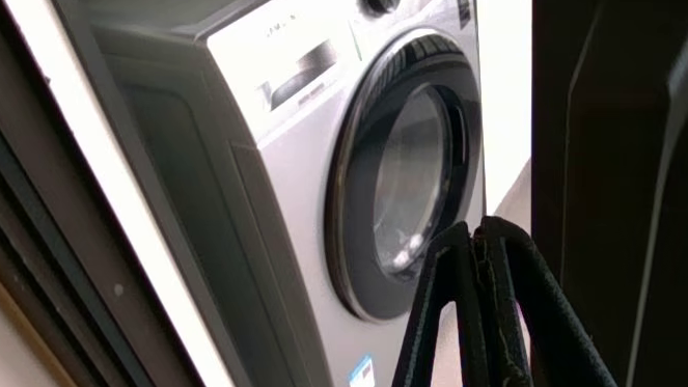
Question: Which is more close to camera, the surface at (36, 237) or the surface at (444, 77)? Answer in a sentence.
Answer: Measured from the camera, the closer of the surface at (36, 237) and the surface at (444, 77) is the surface at (36, 237).

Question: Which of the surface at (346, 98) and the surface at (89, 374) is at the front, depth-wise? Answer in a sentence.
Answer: Of the surface at (346, 98) and the surface at (89, 374), the camera is closer to the surface at (89, 374).

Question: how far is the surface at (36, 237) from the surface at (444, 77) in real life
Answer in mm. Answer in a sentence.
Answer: The actual distance between the surface at (444, 77) and the surface at (36, 237) is close to 685 mm.

